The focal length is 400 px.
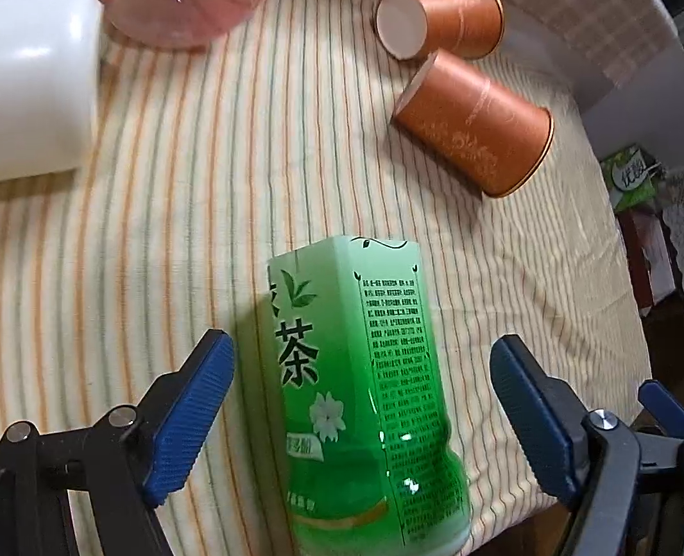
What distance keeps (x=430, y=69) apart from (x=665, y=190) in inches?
37.23

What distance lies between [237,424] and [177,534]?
5.6 cm

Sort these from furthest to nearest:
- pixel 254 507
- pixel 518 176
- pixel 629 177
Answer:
pixel 629 177 > pixel 518 176 > pixel 254 507

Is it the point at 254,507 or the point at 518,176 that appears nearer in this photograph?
the point at 254,507

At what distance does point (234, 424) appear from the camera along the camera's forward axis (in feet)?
0.486

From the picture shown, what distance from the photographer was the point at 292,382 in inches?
5.03

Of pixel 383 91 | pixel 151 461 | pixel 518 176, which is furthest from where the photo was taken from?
pixel 383 91

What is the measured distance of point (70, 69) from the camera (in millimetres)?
87

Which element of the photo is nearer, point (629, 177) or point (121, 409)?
point (121, 409)

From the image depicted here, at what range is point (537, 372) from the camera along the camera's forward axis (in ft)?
0.298

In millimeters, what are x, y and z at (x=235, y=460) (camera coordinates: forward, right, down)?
(144, -43, 74)

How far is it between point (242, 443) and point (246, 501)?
0.085ft

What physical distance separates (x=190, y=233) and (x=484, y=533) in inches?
9.08

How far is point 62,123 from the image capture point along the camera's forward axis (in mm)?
96

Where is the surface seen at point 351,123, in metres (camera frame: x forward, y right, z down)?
(0.218, 0.005, -0.090)

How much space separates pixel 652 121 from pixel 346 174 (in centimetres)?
71.5

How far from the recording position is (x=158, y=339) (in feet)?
0.466

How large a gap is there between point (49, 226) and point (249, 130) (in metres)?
0.108

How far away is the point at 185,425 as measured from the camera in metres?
0.082

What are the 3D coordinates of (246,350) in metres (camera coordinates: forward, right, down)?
(0.159, -0.040, 0.030)

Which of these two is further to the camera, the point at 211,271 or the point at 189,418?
the point at 211,271

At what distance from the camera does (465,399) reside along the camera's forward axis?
0.687 feet

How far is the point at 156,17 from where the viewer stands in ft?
0.469
